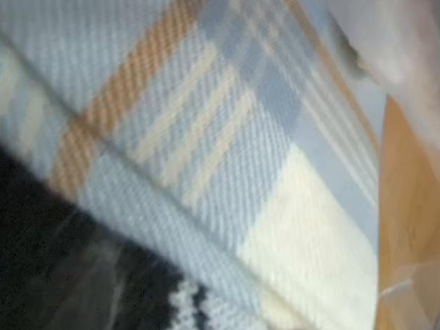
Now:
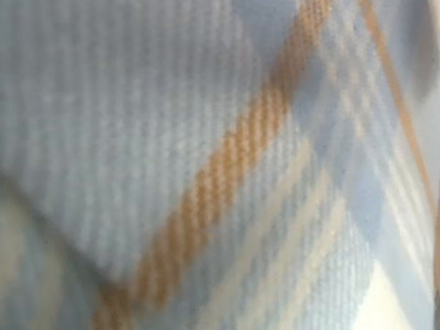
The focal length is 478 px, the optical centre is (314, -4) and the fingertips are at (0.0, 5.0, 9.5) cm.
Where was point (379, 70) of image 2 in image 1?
[288, 13]
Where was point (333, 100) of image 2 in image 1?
[238, 24]
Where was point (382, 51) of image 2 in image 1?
[289, 0]
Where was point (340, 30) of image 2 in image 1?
out of view
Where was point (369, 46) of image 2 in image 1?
out of view
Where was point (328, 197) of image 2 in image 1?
[237, 86]
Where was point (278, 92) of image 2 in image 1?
[184, 10]
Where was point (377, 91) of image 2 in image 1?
[286, 27]
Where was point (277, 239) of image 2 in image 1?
[196, 106]
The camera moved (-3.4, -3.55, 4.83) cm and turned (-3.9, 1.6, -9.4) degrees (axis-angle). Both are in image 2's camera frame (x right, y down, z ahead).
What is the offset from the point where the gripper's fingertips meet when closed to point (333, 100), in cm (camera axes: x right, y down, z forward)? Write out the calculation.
In image 1: (238, 24)
Lens distortion: small
With the camera's turn undone = (238, 24) rotated by (3.9, -1.6, 9.4) degrees = (223, -22)
Parallax in y = -22 - 100 = -122 px
Pixels from centre = -22 - (-4) = -18 px
Depth = (focal length × move down - pixels from centre × move ahead) / parallax = (478 × (-3.55) - (-18) × 4.83) / (-122) = (-1696.9 - (-86.94)) / (-122) = -1609.96 / (-122) = 13.2 cm
Right of the camera ≈ 0.5 cm
Down from the camera ≈ 2.7 cm
From the fingertips = (right, down, depth) - fingertips = (0.5, 2.7, 13.2) - (0.0, 5.0, 9.5) = (0.5, -2.3, 3.7) cm
Between the fingers? no
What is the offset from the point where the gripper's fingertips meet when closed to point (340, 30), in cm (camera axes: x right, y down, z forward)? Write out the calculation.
In image 1: out of view, so can't triangulate
Depth by eye ≈ 13.5 cm
Right of the camera = (x - centre x) × depth / focal length = (340 - 314) × 13.5 / 478 = 0.7 cm
Down from the camera = (y - centre y) × depth / focal length = (30 - (-4)) × 13.5 / 478 = 1.0 cm
From the fingertips = (right, down, depth) - fingertips = (0.7, 1.0, 13.5) - (0.0, 5.0, 9.5) = (0.7, -4.0, 4.0) cm
Between the fingers? no
